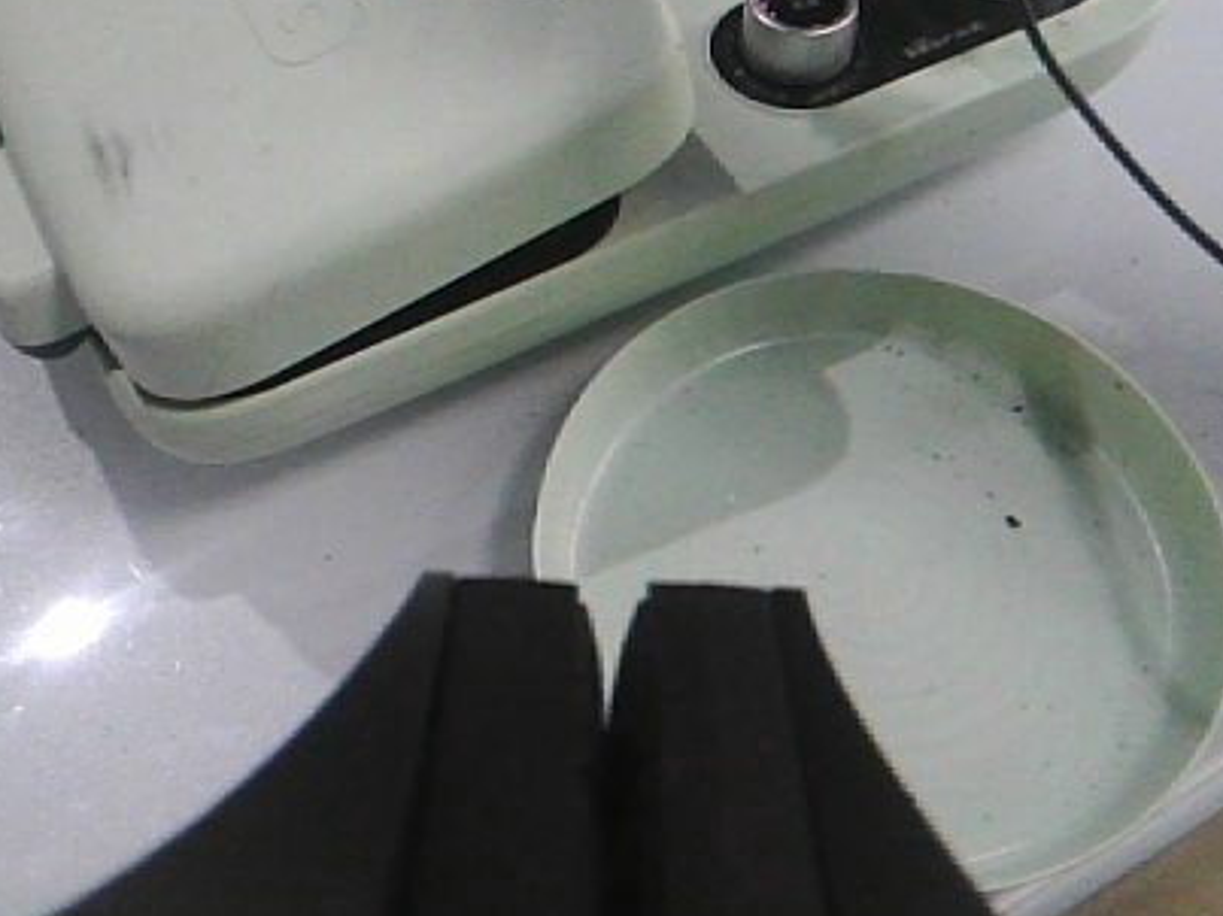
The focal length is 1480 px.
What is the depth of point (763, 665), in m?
0.101
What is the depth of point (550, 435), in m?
0.438
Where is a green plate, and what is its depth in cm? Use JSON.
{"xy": [893, 447], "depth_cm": 43.1}
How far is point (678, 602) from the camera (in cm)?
10.8
